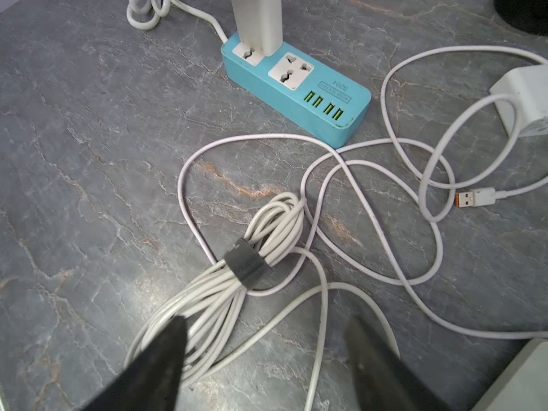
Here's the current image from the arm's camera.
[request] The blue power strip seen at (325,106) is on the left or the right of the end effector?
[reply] right
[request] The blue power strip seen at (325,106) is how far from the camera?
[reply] 8.2 inches
